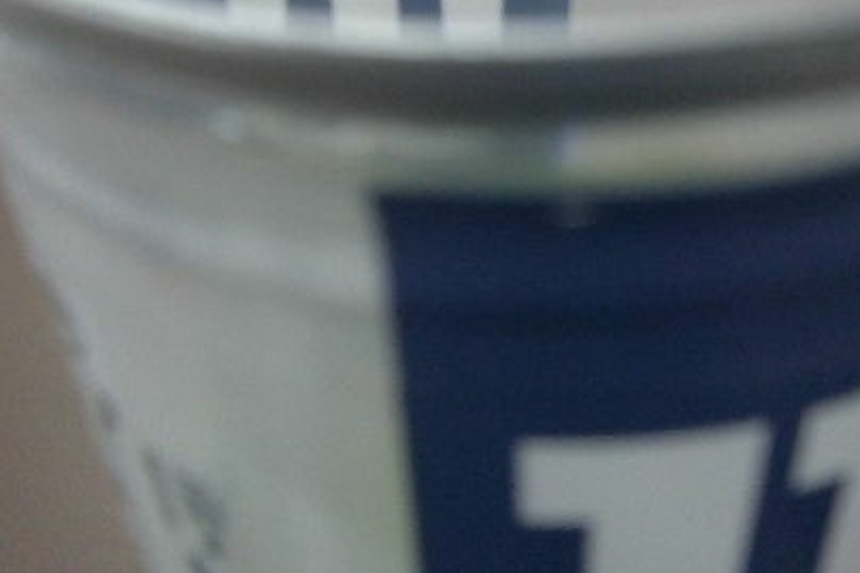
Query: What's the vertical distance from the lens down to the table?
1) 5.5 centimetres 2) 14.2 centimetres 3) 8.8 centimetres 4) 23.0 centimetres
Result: 4
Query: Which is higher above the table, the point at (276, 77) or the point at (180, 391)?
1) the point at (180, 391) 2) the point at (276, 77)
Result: 2
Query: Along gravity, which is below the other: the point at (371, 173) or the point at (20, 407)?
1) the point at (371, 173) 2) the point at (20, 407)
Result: 2
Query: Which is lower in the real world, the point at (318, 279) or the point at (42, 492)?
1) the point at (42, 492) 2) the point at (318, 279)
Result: 1
